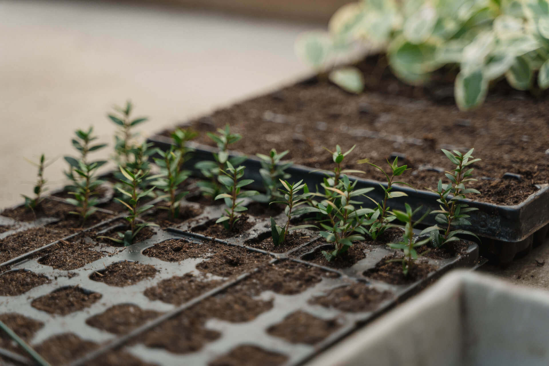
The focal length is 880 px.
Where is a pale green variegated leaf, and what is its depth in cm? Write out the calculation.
Location: (470, 89)
Edge pixels: (462, 109), (478, 69)
Size in the image = sqrt((478 - 462)^2 + (109 - 69)^2) = 43 px
Actual size ≈ 3.2 cm
Depth = focal length * actual size / size in the image = 880 * 3.2 / 43 = 65.5 cm
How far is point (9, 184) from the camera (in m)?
0.648
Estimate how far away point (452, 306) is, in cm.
38.1
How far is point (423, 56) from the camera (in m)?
0.754
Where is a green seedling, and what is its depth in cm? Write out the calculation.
Location: (453, 203)
Edge pixels: (442, 244), (471, 149)
Size in the image = sqrt((471 - 442)^2 + (244 - 149)^2) = 99 px
Actual size ≈ 5.4 cm
Depth = focal length * actual size / size in the image = 880 * 5.4 / 99 = 48.0 cm
